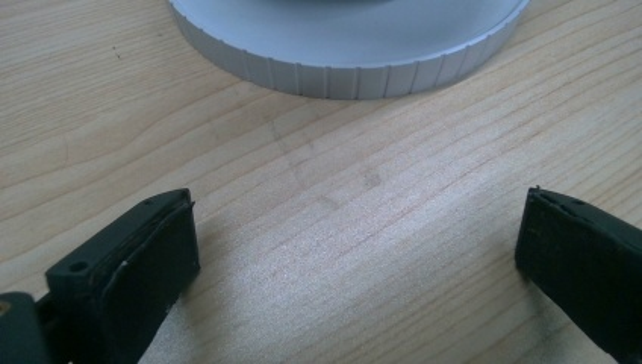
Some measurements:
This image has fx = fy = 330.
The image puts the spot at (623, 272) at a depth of 6.2cm.
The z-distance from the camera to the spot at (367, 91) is 12.6cm.
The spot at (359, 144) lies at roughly 12.1cm from the camera.
